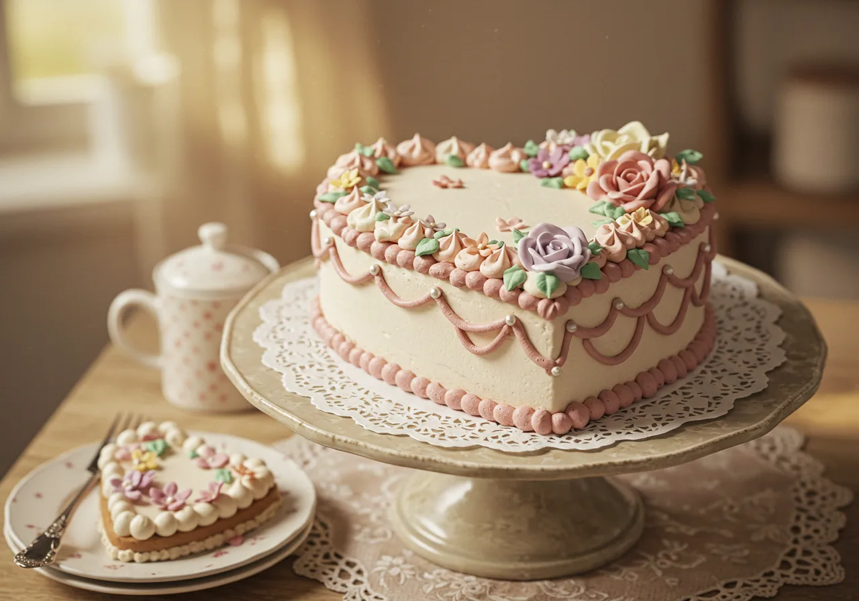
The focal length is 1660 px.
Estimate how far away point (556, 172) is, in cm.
91.1
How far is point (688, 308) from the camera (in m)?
0.855
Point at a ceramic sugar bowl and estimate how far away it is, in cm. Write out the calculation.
Location: (195, 318)
Endpoints: (174, 404), (217, 223)
Span in the image = sqrt((217 - 174)^2 + (404 - 223)^2) = 186 px
Real span ≈ 11.3 cm
Distance from the camera = focal length * real span / span in the image = 1660 * 11.3 / 186 = 100.8 cm
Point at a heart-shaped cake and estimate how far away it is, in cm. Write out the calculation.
Location: (517, 269)
Endpoints: (318, 263), (709, 276)
Span in the image = sqrt((709 - 318)^2 + (276 - 263)^2) = 391 px
Real span ≈ 19.6 cm
Distance from the camera = focal length * real span / span in the image = 1660 * 19.6 / 391 = 83.2 cm
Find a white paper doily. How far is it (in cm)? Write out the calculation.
Location: (464, 430)
Endpoints: (266, 365), (782, 361)
Span in the image = sqrt((782 - 266)^2 + (365 - 361)^2) = 516 px
Real span ≈ 26.1 cm
Distance from the camera = focal length * real span / span in the image = 1660 * 26.1 / 516 = 84.0 cm
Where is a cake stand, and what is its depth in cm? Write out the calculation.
Location: (530, 485)
Endpoints: (260, 408), (813, 391)
Span in the image = sqrt((813 - 260)^2 + (408 - 391)^2) = 553 px
Real span ≈ 28.7 cm
Distance from the camera = focal length * real span / span in the image = 1660 * 28.7 / 553 = 86.2 cm
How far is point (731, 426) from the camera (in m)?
0.790
